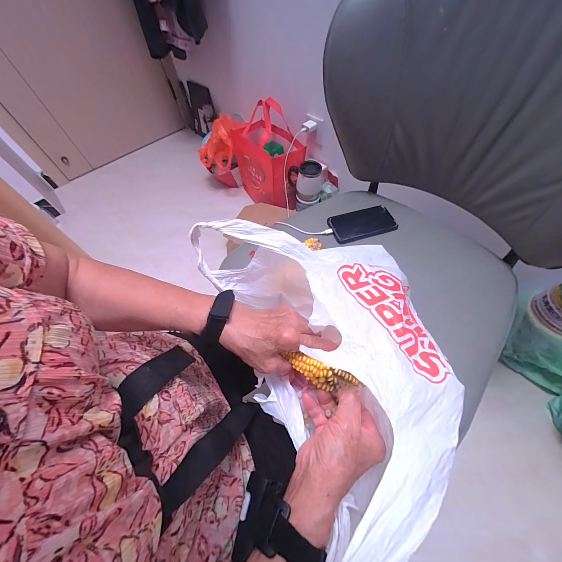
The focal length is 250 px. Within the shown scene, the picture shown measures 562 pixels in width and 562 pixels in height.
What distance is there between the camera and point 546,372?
0.69 metres

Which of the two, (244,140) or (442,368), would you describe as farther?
(244,140)

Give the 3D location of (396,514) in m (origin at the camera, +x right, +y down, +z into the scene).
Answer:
(0.079, 0.159, 0.172)

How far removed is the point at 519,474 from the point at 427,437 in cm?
72.6

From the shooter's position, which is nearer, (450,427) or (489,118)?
(450,427)

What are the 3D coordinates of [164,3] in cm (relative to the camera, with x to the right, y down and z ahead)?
(-42.0, -100.1, 91.0)

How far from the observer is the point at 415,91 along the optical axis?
1.383 ft

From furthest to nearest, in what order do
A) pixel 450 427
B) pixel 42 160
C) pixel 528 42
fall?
1. pixel 42 160
2. pixel 528 42
3. pixel 450 427

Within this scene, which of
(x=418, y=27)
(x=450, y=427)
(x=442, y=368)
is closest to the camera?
(x=450, y=427)

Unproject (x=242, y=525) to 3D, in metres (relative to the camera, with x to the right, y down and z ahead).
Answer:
(-0.038, 0.241, 0.249)

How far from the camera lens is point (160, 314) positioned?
0.907 ft

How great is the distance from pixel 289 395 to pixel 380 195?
504 mm

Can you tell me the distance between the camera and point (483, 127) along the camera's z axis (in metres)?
0.41

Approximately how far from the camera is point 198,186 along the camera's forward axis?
1.42m

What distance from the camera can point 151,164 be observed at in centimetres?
156.9

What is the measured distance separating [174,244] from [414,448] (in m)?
1.27

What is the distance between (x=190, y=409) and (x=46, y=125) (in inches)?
71.61

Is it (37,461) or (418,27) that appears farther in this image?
(418,27)

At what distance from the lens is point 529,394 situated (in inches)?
28.20

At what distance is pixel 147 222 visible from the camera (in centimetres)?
129.1

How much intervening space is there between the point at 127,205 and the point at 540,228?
165.2 centimetres

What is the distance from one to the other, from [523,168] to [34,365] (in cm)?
59.7

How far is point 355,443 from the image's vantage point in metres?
0.23
